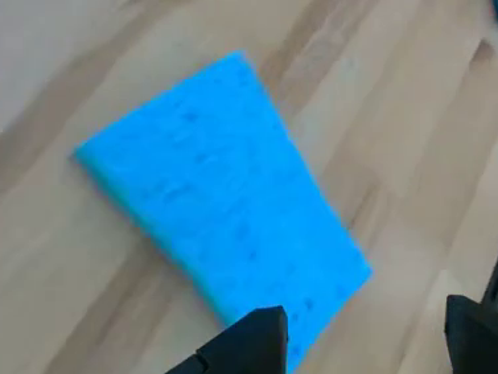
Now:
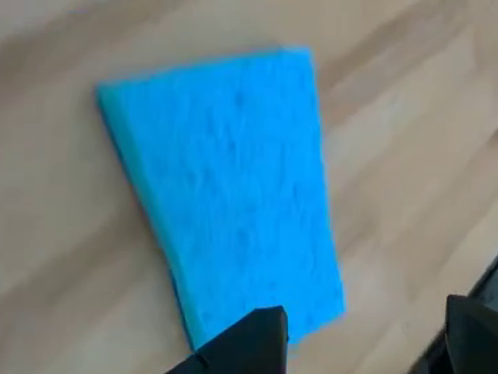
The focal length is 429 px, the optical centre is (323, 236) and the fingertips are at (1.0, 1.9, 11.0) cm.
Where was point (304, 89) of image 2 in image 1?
[249, 86]
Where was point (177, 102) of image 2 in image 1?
[141, 136]
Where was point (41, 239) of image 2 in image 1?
[76, 288]
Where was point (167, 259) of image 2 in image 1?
[185, 277]
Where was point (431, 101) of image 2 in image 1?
[389, 51]
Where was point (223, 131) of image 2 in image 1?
[190, 147]
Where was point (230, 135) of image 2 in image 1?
[197, 149]
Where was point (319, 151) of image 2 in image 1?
[285, 132]
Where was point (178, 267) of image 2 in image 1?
[196, 280]
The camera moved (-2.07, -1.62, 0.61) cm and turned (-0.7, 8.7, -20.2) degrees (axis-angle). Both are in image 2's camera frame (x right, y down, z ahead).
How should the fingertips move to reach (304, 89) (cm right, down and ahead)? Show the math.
In image 1: (249, 86)
Lens distortion: small
Corrected for the turn = (249, 86) rotated by (0.7, -8.7, 20.2) degrees = (241, 47)
Disparity in x = 241 - 304 = -63 px
Pixels from centre = 241 - 323 = -82 px
Depth = (focal length * move right - pixels from centre * move ahead) / disparity = (429 * (-2.07) - (-82) * 0.61) / (-63) = (-888.03 - (-50.02)) / (-63) = -838.01 / (-63) = 13.3 cm
Right of the camera = (x - centre x) * depth / focal length = (304 - 323) * 13.3 / 429 = -0.6 cm
Down from the camera = (y - centre y) * depth / focal length = (89 - 236) * 13.3 / 429 = -4.6 cm
Offset = (right, down, depth) - fingertips = (-0.6, -4.6, 13.3) - (1.0, 1.9, 11.0) = (-1.6, -6.5, 2.3) cm
Would closing now pinch that exact spot? no
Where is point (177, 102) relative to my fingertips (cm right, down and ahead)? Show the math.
In image 1: (141, 136)
Lens distortion: small
Corrected for the turn = (141, 136) rotated by (0.7, -8.7, 20.2) degrees = (111, 50)
Disparity in x = 111 - 177 = -66 px
Pixels from centre = 111 - 323 = -212 px
Depth = (focal length * move right - pixels from centre * move ahead) / disparity = (429 * (-2.07) - (-212) * 0.61) / (-66) = (-888.03 - (-129.32)) / (-66) = -758.71 / (-66) = 11.5 cm
Right of the camera = (x - centre x) * depth / focal length = (177 - 323) * 11.5 / 429 = -3.9 cm
Down from the camera = (y - centre y) * depth / focal length = (102 - 236) * 11.5 / 429 = -3.6 cm
Offset = (right, down, depth) - fingertips = (-3.9, -3.6, 11.5) - (1.0, 1.9, 11.0) = (-4.9, -5.5, 0.5) cm
Would closing now pinch that exact spot? no
